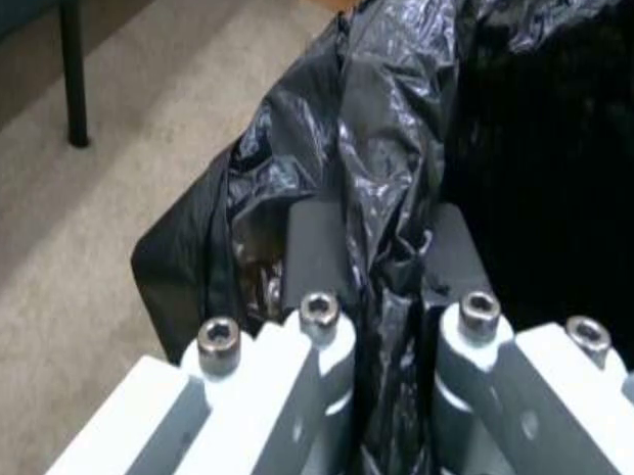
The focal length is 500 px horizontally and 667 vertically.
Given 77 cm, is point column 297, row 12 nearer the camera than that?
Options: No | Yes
No
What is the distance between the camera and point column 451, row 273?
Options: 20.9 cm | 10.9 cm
10.9 cm
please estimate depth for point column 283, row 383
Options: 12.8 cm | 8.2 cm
8.2 cm
